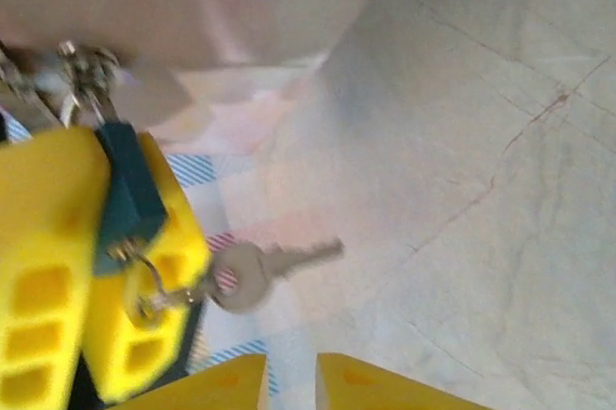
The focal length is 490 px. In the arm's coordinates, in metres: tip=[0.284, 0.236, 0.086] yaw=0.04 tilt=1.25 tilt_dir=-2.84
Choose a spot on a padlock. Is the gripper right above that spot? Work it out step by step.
Padlock: at (129, 189)
Where the gripper would land: (603, 272)
Offset right in the image ~ -0.032 m
Offset up in the image ~ 0.027 m
Image right, in the arm's axes = (cos(yaw), sin(yaw)) = (cos(0.04), sin(0.04)) = (0.999, 0.040)
Image up, in the arm's axes = (-sin(yaw), cos(yaw)) = (-0.040, 0.999)
Move = offset right * image right + offset up * image up = -0.032 * (0.999, 0.040) + 0.027 * (-0.040, 0.999) = (-0.033, 0.026) m
Goal = tip + move = (0.284, 0.236) + (-0.033, 0.026) = (0.251, 0.262) m
Distance to move = sqrt((-0.033)**2 + 0.026**2) = 0.042 m
Lined up (within 0.02 m)? 0.042 >= 0.02, so no
